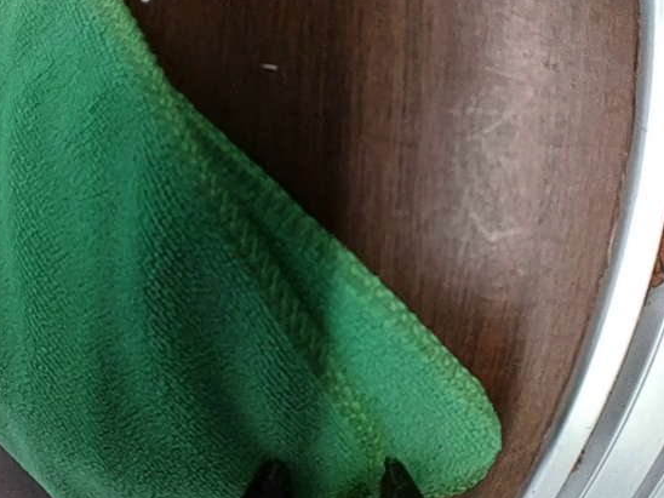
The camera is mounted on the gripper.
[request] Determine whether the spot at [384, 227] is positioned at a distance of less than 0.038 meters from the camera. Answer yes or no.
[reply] no
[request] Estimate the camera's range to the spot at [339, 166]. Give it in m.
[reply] The depth is 0.076 meters.
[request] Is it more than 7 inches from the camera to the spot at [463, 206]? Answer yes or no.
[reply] no
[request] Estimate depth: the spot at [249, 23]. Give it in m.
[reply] Maybe 0.071 meters.
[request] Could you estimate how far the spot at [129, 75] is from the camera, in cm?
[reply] The depth is 7.0 centimeters.
